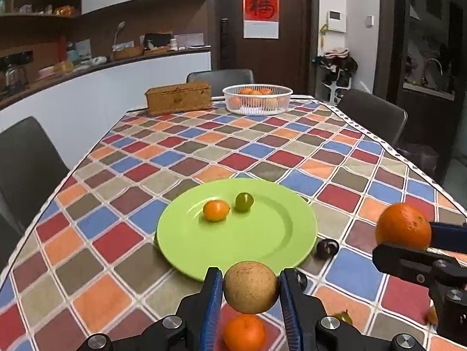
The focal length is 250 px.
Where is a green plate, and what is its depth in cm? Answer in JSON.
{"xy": [277, 233], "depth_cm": 34.1}
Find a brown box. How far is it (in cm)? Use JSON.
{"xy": [186, 96], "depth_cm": 85.1}
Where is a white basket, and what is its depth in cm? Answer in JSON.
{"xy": [277, 102], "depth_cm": 80.5}
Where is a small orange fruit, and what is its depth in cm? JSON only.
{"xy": [401, 225], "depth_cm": 12.7}
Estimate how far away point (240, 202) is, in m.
0.369
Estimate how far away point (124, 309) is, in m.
0.245
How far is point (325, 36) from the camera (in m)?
1.836
